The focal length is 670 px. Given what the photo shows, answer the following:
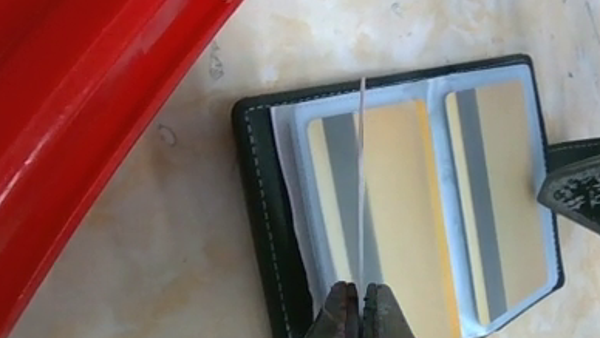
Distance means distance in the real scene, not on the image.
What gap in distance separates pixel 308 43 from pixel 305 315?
0.082 m

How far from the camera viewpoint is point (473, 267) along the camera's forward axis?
0.767 ft

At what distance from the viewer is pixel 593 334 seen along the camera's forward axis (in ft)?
1.031

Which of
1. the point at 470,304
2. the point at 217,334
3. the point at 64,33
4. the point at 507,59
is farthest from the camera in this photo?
the point at 507,59

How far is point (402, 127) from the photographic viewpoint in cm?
21.2

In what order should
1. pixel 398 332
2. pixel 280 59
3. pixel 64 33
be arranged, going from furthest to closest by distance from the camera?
pixel 280 59 > pixel 64 33 > pixel 398 332

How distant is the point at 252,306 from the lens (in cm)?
18.8

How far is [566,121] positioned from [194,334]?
21.3 cm

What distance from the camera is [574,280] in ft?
1.001

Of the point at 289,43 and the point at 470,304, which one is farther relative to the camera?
the point at 470,304

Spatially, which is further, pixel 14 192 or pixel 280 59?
pixel 280 59

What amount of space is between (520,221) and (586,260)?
0.080m

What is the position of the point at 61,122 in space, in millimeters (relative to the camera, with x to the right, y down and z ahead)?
(-39, -7, 114)

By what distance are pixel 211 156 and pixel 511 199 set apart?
0.420 ft

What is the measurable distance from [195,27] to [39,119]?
0.045 m

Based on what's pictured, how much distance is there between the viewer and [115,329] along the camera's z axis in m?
0.162

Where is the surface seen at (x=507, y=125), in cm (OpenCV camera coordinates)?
(8.1, -1.7, 25.5)

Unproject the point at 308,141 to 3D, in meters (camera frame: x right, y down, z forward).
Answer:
(0.003, -0.007, 0.185)

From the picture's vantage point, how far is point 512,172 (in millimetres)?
256

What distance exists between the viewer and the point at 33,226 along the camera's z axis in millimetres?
118

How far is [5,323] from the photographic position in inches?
4.50

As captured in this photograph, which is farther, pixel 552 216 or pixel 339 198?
pixel 552 216

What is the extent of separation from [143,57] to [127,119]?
1.2cm
